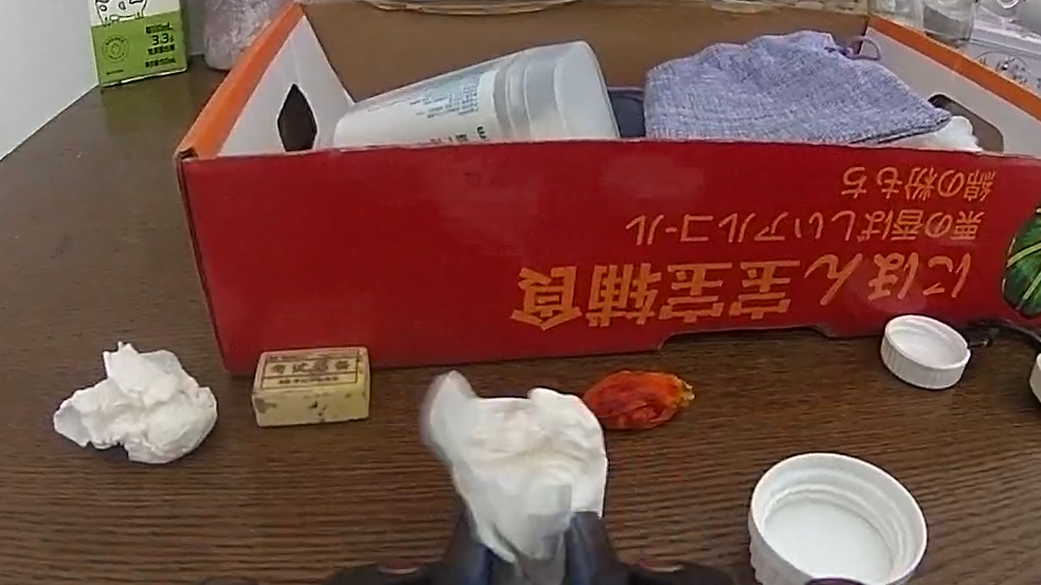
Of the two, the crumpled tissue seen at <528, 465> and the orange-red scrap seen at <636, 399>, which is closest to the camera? The crumpled tissue is closer.
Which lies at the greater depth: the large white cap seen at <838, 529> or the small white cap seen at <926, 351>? The small white cap is further away.
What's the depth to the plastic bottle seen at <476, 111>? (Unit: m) 0.211 metres, roughly.
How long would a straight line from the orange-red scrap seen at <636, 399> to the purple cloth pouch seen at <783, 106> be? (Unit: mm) Around 140 millimetres, point to point.
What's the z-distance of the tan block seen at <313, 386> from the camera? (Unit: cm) I'd estimate 20.7 centimetres.
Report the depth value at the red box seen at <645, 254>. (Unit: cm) I'd say 21.8 centimetres.
